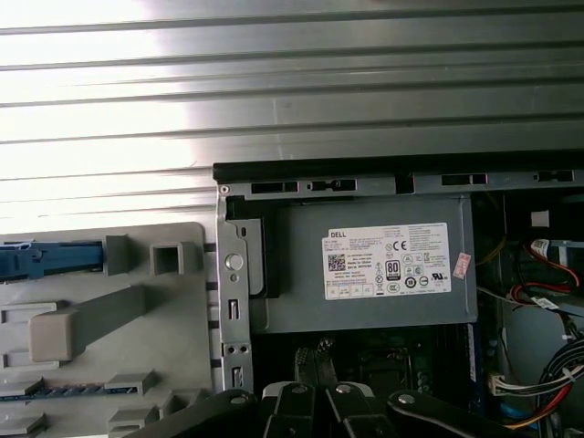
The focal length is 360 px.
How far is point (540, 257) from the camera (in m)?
0.304
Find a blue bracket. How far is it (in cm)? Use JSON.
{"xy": [25, 260], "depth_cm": 22.7}
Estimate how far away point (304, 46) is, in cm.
37.7
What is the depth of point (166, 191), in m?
0.372
